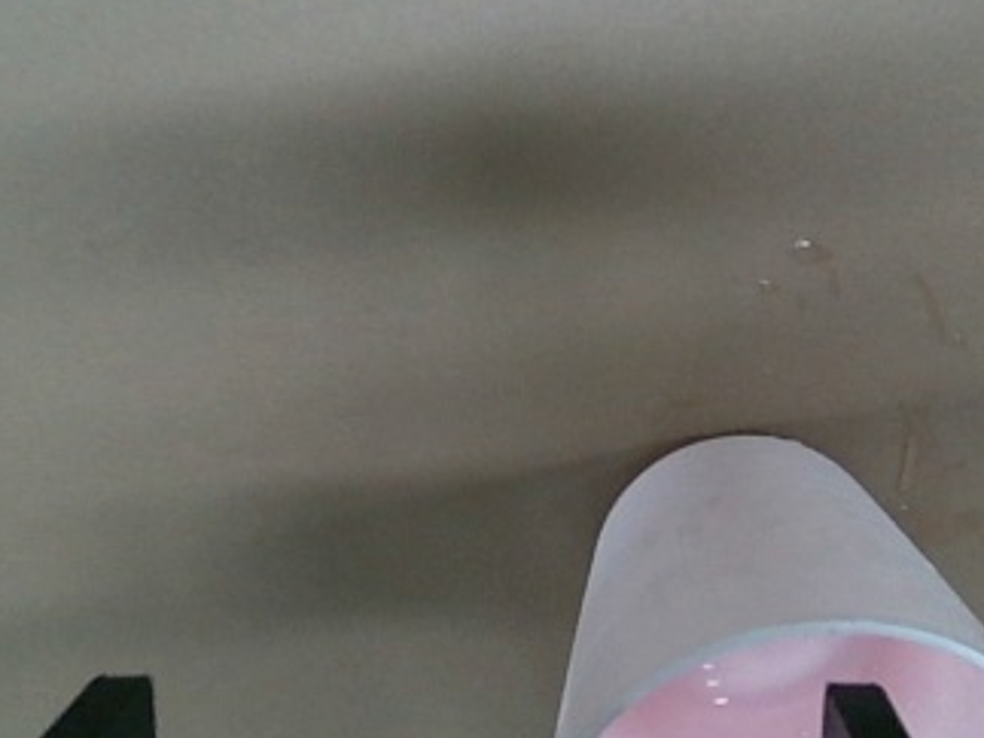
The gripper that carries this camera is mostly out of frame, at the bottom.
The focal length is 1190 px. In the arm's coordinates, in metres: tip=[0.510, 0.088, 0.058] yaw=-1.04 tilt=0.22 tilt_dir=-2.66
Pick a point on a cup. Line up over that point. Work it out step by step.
Cup: pixel (757, 580)
Spot straight below the gripper: (516, 486)
Error right in the picture: about 0.037 m
Error up in the picture: about 0.019 m (as if seen from straight overhead; perspective puts the point's pixel below the landing spot)
Picture right, in the arm's axes = (cos(yaw), sin(yaw)) = (cos(-1.04), sin(-1.04)) = (0.506, -0.862)
Picture up, in the arm's axes = (-sin(yaw), cos(yaw)) = (0.862, 0.506)
Move = error right * picture right + error up * picture up = 0.037 * (0.506, -0.862) + 0.019 * (0.862, 0.506) = (0.035, -0.022) m
New position = tip + move = (0.510, 0.088) + (0.035, -0.022) = (0.545, 0.066) m
Length of the move = sqrt(0.035^2 + (-0.022)^2) = 0.041 m
Lined up to begin with (within 0.02 m)? 0.041 >= 0.02, so no
